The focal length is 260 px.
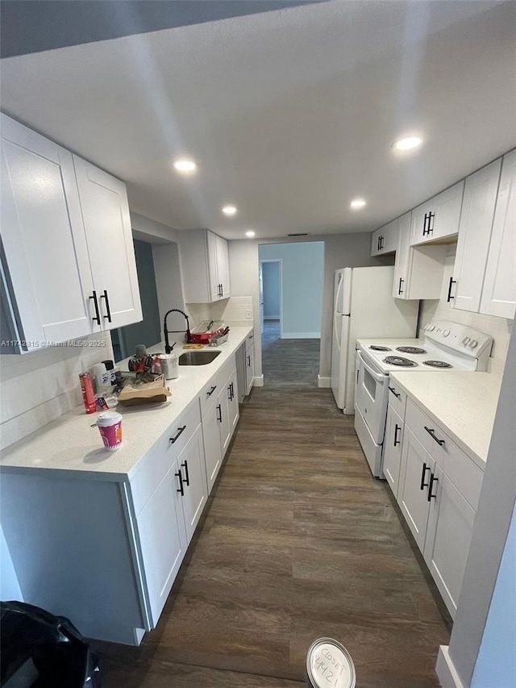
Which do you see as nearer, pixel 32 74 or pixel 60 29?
pixel 60 29

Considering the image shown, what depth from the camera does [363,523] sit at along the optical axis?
1.75 m

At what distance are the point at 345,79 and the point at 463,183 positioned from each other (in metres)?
1.33

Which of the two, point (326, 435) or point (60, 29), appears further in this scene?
point (326, 435)

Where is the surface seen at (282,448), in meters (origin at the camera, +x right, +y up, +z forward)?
(0.24, -1.02, 2.57)

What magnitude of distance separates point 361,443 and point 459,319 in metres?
1.38

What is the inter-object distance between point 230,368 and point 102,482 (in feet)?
5.27

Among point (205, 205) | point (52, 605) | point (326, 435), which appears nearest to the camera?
point (52, 605)

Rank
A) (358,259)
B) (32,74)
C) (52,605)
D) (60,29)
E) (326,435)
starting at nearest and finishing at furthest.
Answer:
(60,29) → (32,74) → (52,605) → (326,435) → (358,259)

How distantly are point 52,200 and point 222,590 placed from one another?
79.9 inches

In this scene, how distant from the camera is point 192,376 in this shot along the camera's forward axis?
1.87 meters

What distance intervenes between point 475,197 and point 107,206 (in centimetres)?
207

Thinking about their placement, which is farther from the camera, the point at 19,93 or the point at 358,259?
the point at 358,259

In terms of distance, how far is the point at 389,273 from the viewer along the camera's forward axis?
279 cm

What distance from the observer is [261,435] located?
9.13 feet

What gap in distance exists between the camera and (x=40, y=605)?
1.17m

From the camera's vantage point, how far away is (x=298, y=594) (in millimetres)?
1368

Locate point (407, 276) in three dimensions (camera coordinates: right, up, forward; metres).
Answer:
(1.40, 0.63, 2.46)

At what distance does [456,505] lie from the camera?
45.4 inches

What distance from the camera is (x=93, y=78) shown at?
2.43ft

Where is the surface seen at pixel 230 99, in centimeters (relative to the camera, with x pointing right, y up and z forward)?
(-9, 80, 86)

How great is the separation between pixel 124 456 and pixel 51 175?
116 centimetres

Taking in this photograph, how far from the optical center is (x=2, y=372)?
1.11 meters
